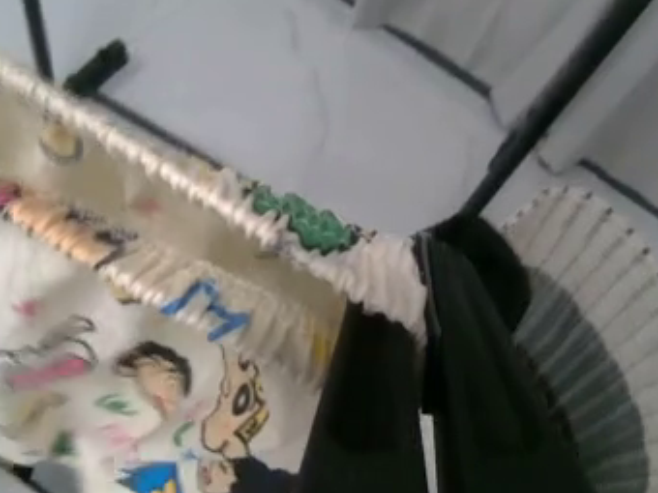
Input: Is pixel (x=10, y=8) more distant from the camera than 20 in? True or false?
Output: true
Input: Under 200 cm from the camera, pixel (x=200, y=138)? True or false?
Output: true
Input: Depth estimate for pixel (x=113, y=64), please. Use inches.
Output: Close to 48.8 in.
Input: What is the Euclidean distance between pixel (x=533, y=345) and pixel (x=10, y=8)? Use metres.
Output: Roughly 1.166 m.
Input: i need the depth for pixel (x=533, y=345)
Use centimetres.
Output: Depth: 97.1 cm.
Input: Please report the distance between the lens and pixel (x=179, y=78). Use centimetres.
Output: Somewhere near 129.5 cm.
